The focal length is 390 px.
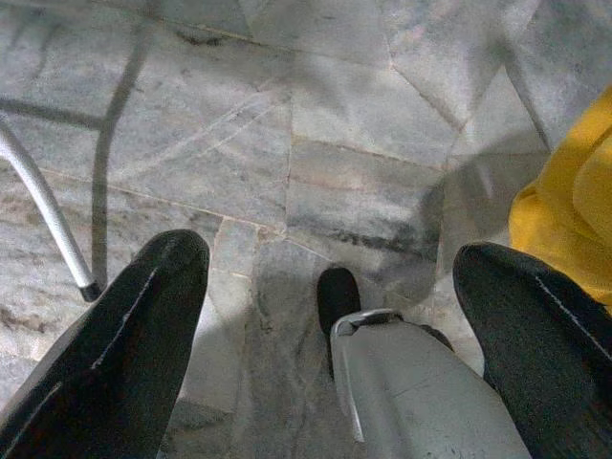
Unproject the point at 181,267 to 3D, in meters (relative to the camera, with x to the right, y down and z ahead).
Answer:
(-0.027, 0.008, 0.081)

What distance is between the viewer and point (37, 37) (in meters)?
0.671

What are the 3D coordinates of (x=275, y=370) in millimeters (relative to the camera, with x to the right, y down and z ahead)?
(-56, 238, 648)

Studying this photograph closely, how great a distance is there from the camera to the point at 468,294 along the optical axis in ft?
0.321

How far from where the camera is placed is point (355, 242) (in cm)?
67.0

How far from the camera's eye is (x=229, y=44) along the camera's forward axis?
2.231 feet

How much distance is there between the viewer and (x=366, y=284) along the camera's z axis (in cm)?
67.0

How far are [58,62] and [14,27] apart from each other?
97 mm

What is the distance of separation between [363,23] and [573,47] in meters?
0.390

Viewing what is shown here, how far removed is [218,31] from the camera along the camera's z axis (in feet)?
2.234

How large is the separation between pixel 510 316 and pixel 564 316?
15 mm

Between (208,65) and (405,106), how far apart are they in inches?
13.98

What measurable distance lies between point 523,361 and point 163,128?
692 mm

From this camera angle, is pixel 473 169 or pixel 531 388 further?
pixel 473 169

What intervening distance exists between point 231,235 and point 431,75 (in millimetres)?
456

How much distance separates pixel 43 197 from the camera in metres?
0.560

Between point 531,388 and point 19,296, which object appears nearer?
point 531,388

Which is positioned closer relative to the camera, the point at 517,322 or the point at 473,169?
the point at 517,322

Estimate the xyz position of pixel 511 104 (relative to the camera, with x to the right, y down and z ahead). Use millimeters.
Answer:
(367, -227, 700)

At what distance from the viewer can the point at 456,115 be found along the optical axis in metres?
0.689

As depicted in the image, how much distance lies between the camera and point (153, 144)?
66.7 centimetres
